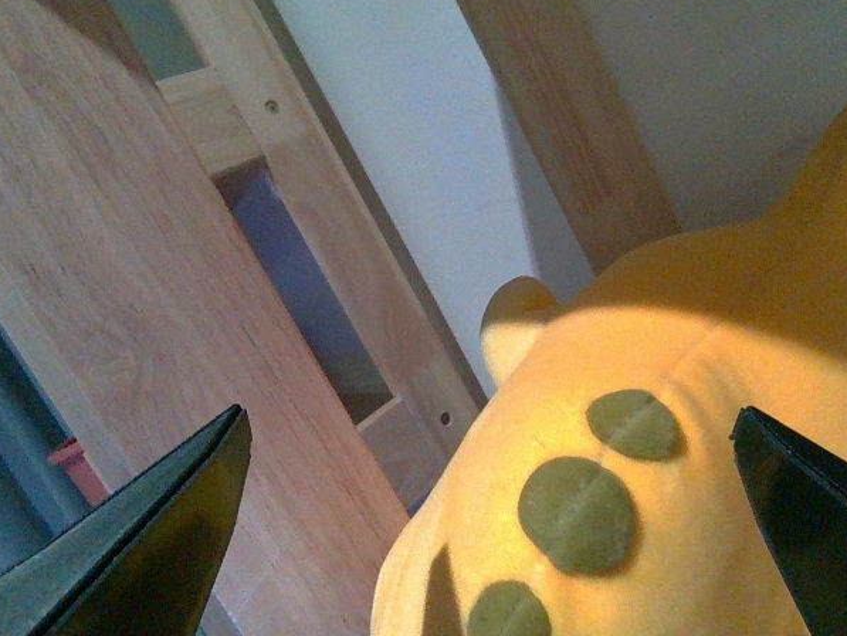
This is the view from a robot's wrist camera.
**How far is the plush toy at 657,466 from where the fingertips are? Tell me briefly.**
The plush toy at 657,466 lies roughly 4.2 cm from the fingertips.

